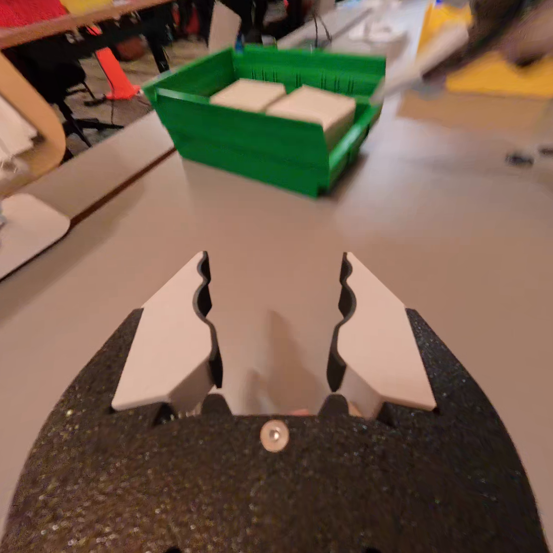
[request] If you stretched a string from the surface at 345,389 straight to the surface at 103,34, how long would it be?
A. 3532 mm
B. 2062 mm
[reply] B.
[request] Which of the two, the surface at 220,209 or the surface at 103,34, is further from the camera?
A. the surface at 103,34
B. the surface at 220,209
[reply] A.
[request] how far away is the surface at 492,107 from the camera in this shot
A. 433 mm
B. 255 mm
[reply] A.
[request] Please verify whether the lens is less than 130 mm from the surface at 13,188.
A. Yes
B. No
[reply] B.
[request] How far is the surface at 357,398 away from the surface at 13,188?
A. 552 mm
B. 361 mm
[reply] B.
